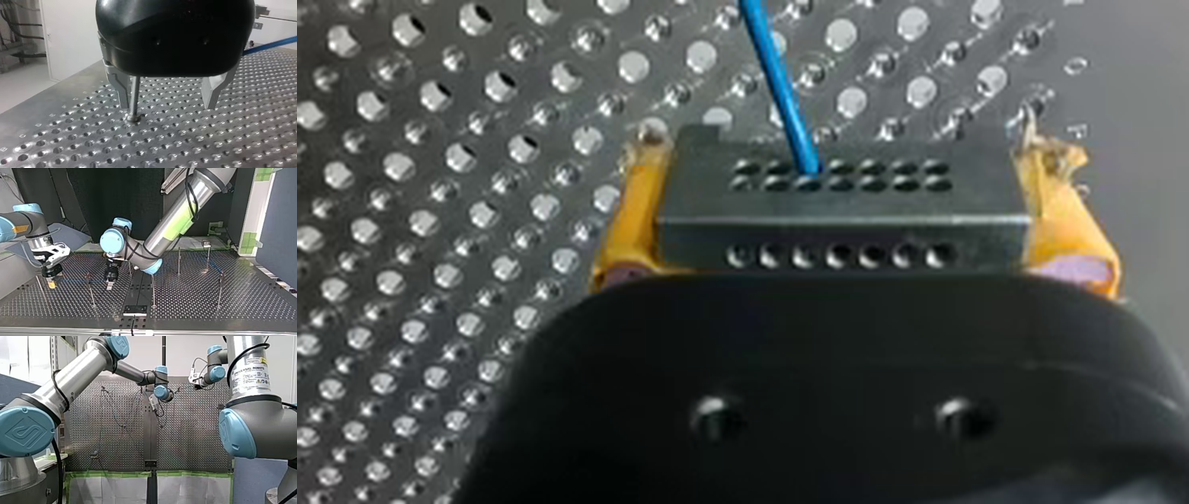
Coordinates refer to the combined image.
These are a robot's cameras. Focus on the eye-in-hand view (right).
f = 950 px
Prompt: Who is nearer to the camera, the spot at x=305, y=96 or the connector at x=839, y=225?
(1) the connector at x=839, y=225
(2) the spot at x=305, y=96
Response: (1) the connector at x=839, y=225

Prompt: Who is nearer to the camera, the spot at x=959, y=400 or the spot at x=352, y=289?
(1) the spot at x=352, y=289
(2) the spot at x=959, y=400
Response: (2) the spot at x=959, y=400

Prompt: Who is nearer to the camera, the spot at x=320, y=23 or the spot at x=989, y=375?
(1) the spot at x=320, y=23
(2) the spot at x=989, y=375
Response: (2) the spot at x=989, y=375

